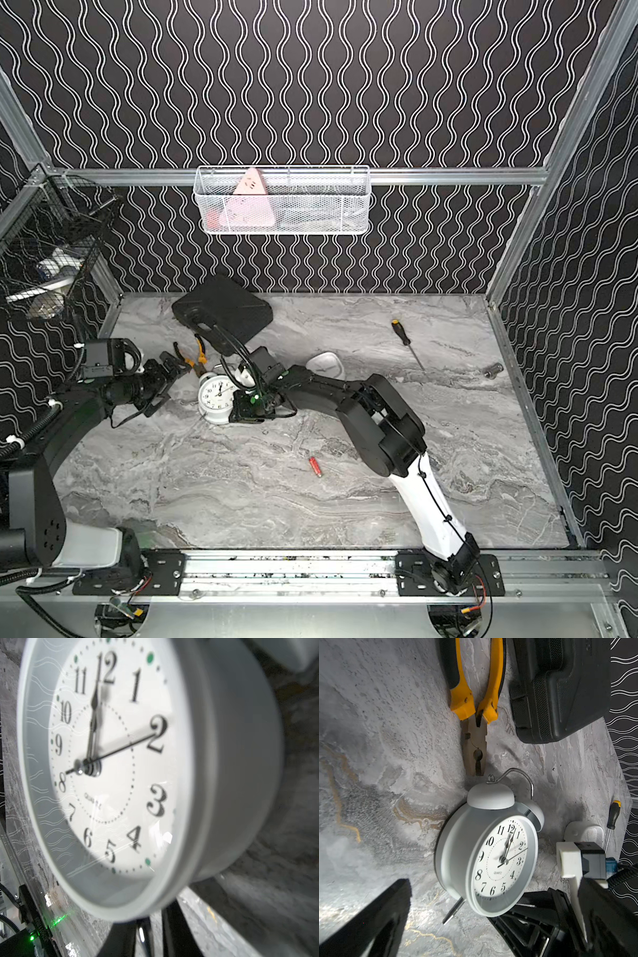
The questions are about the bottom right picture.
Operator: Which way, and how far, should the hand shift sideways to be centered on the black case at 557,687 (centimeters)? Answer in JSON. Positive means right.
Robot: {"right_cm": 6.6}
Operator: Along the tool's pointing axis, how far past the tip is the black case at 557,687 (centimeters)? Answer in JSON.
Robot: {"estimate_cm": 15.5}
